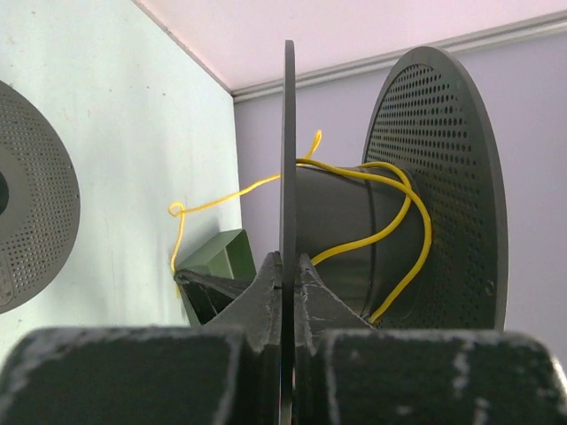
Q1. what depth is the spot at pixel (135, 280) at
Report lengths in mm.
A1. 550 mm

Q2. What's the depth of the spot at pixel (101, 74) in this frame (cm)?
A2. 54.3 cm

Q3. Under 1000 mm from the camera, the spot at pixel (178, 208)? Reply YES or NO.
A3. YES

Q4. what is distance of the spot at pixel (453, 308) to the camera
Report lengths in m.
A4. 0.130 m

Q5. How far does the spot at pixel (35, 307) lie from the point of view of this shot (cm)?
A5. 40.2 cm

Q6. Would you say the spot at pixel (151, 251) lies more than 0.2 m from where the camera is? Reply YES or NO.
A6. YES

